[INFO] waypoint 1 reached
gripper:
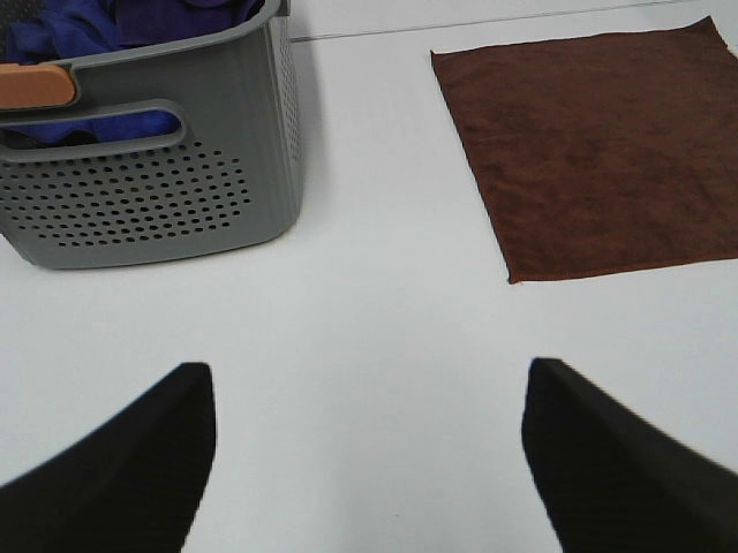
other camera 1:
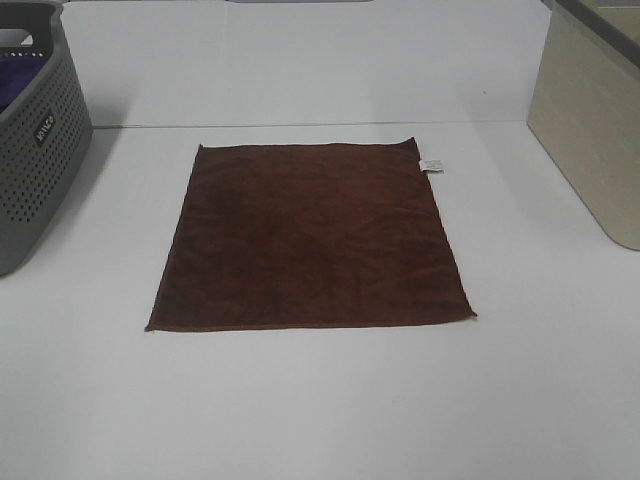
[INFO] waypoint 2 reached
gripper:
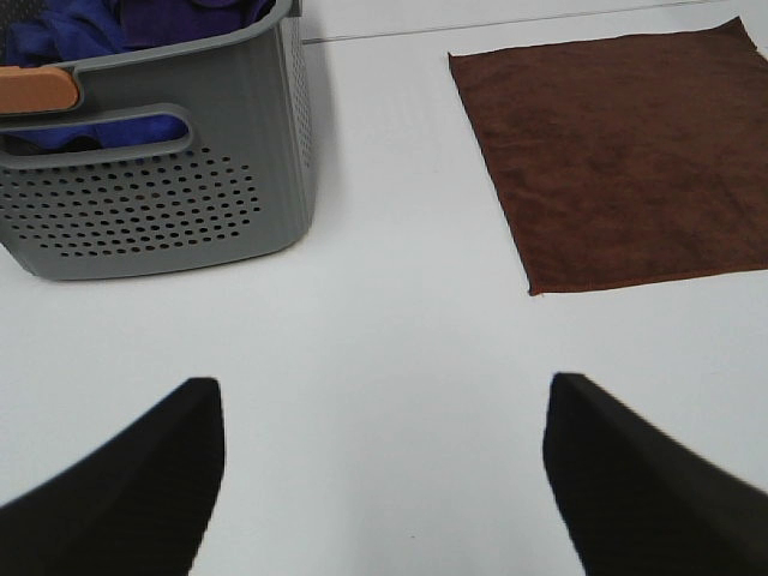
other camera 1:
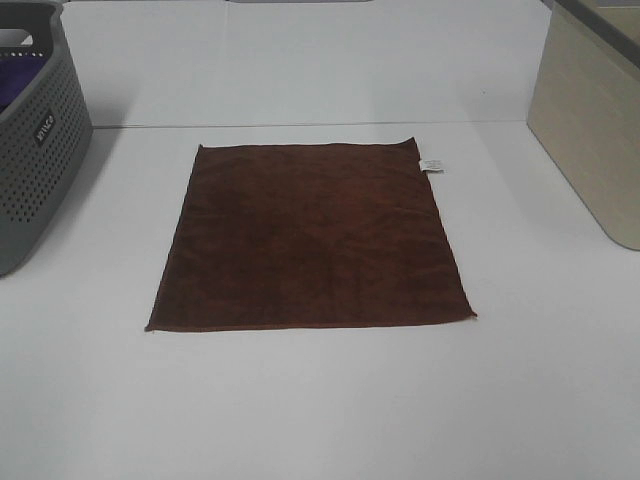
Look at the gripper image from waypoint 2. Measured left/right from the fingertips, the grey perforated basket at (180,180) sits 13 cm left.
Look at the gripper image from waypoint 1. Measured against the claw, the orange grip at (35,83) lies left.
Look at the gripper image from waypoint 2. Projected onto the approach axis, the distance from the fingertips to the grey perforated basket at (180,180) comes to 29 cm.
